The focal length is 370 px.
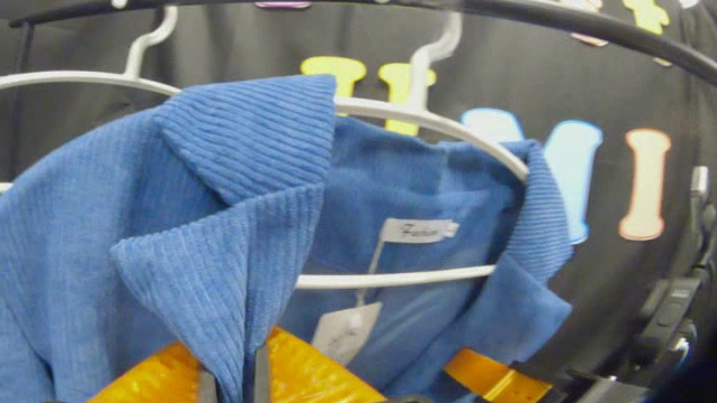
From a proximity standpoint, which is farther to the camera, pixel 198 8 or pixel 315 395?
pixel 198 8

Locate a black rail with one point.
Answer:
[582,20]

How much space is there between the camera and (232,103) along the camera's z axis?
0.409 feet

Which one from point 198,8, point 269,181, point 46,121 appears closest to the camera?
point 269,181

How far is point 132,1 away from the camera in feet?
0.625

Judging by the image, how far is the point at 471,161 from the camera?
0.226m

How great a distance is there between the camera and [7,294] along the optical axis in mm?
97

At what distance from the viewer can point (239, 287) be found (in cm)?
10.5

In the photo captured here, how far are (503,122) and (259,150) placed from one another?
77.0 cm

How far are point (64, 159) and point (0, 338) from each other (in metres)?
0.110

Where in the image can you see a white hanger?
[402, 280]

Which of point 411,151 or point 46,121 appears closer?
point 411,151

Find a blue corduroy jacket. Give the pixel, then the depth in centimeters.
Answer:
(90, 261), 10.9 centimeters

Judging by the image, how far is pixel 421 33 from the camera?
0.789 meters

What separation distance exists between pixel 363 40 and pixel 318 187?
31.71 inches

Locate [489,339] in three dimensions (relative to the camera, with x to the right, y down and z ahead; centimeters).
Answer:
(9.8, 10.7, 21.7)

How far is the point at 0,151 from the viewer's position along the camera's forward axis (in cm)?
52.6

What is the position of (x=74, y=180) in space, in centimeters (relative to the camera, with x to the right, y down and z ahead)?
(-10.8, -0.5, 10.6)

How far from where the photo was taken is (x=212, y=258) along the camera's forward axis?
0.340ft

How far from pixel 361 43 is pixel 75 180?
0.826 meters
